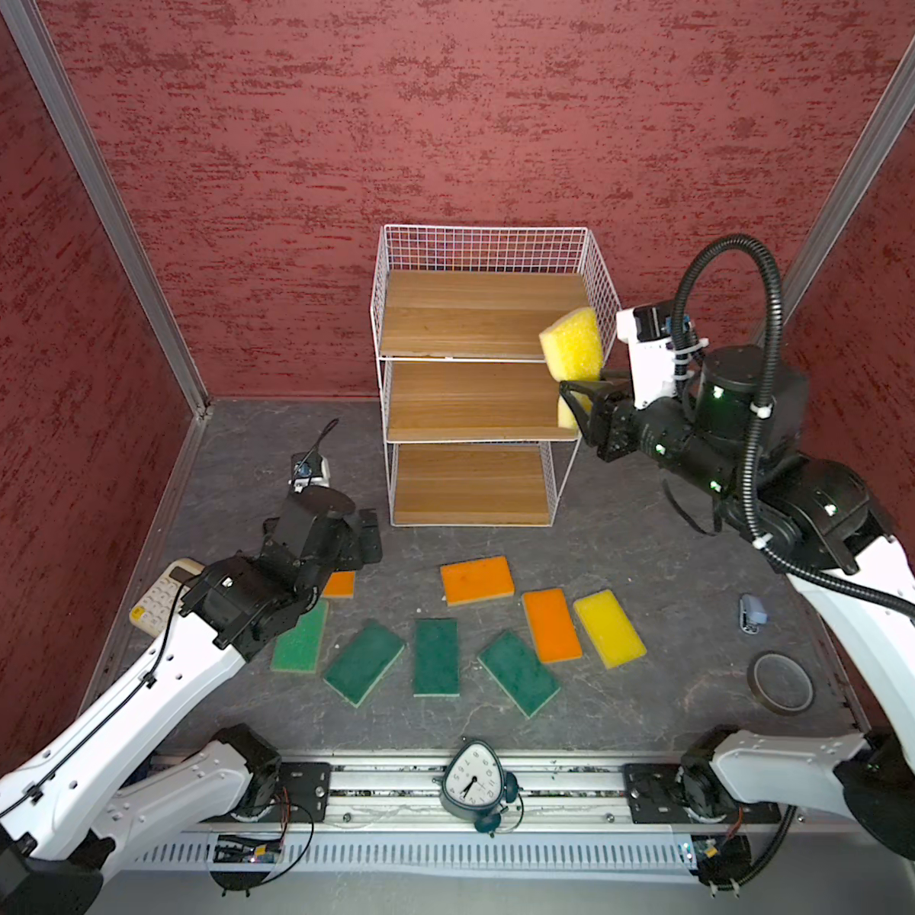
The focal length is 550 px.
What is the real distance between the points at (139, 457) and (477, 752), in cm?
79.2
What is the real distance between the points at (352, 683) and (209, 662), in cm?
43.1
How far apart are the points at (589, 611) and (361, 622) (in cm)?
38.0
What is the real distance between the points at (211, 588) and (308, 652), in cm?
42.4
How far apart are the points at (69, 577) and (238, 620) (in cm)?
55.8
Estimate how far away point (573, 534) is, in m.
1.031
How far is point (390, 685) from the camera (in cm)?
85.2
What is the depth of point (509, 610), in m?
0.931
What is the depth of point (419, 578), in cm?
97.5
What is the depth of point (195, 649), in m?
0.461
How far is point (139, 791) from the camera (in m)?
0.531
